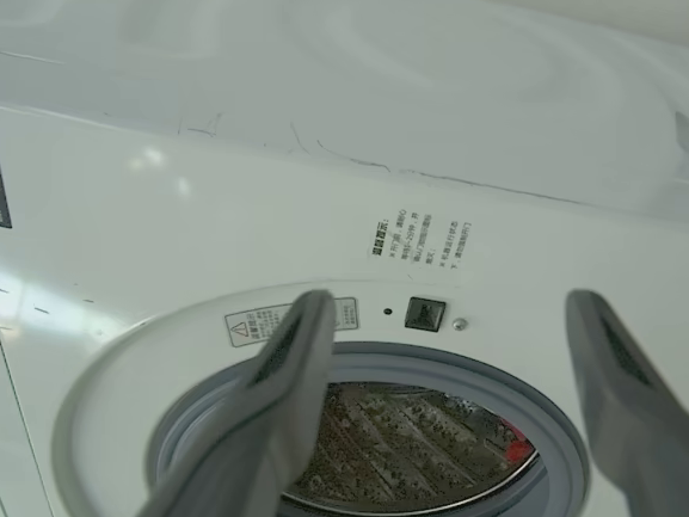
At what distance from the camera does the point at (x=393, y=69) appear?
About 41.0 cm.
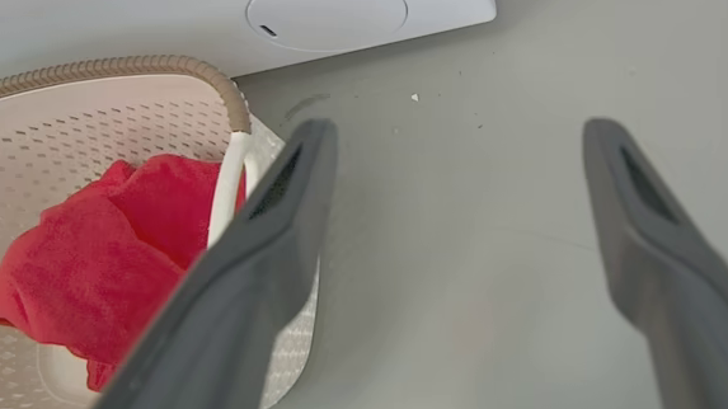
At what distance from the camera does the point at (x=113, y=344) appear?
About 45.2 cm.
